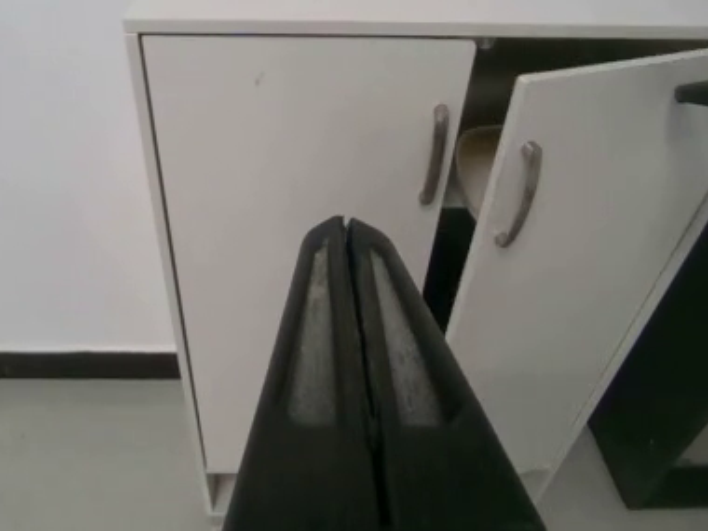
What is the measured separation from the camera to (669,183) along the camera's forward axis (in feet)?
1.634

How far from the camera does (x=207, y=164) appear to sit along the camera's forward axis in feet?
1.440

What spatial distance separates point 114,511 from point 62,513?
71 millimetres

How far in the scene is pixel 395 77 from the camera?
0.412m

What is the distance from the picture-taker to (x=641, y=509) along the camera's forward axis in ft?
3.090

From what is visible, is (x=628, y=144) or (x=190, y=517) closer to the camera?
(x=628, y=144)

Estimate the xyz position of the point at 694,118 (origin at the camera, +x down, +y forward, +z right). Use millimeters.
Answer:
(-105, 460, 241)

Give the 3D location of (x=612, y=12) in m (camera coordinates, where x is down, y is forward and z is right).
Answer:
(-0.171, 0.429, 0.172)

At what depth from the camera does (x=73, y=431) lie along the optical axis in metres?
0.894

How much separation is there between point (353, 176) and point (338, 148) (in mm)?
27

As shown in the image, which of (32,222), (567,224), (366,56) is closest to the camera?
(366,56)

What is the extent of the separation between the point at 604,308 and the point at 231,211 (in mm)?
357

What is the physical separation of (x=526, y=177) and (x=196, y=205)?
243 millimetres

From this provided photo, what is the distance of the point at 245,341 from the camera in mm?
575

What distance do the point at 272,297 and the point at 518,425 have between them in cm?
34.0

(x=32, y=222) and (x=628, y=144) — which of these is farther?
(x=32, y=222)

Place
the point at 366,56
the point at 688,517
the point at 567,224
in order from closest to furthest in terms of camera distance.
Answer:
the point at 366,56 → the point at 567,224 → the point at 688,517

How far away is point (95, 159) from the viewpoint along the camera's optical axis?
70.7cm

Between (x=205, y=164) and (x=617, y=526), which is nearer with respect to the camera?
(x=205, y=164)

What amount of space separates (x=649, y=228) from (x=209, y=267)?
366 millimetres

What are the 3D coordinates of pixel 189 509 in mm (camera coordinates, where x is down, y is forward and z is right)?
(342, 840, -231)

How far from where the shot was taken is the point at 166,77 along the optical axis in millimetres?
391

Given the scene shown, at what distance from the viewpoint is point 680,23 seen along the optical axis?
0.422 m
